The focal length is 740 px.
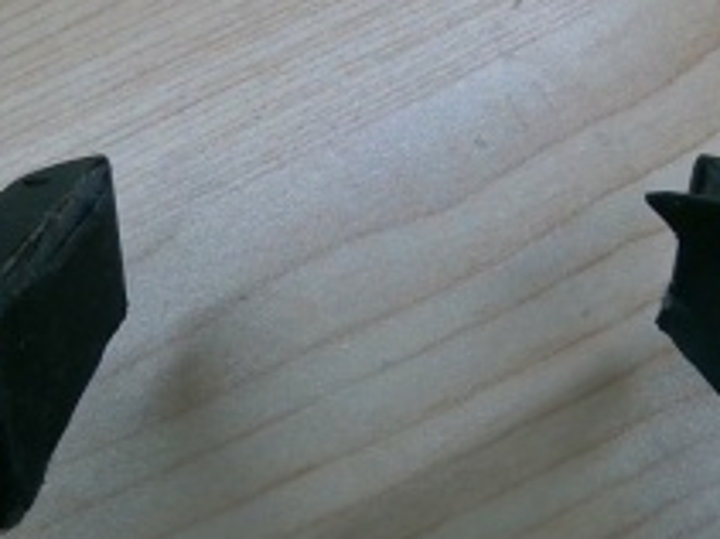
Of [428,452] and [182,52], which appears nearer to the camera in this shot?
[428,452]

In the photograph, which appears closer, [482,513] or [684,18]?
[482,513]

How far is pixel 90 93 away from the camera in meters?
0.13

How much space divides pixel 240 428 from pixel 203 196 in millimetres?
38

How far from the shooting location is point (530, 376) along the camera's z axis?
0.11 m

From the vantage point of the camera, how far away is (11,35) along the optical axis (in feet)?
0.43

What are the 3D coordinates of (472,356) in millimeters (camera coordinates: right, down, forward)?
(17, 13, 112)

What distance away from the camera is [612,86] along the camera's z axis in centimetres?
12.7

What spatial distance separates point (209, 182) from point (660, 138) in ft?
0.25

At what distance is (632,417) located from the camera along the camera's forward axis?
0.356 ft

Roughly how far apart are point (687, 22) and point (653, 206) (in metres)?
0.04

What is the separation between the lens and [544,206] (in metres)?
0.12

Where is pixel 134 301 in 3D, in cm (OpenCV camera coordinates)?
(-3.5, 0.5, 11.5)

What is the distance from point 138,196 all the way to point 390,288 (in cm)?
4.4

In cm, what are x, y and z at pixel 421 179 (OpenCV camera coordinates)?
(1.0, -1.5, 12.1)

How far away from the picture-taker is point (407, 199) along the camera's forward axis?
12.0 centimetres

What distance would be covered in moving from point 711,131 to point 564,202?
0.03 meters

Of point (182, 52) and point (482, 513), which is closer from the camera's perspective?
point (482, 513)

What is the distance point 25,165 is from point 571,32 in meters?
0.10

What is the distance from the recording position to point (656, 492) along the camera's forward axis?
10.5 cm

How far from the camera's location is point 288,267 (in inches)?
4.59
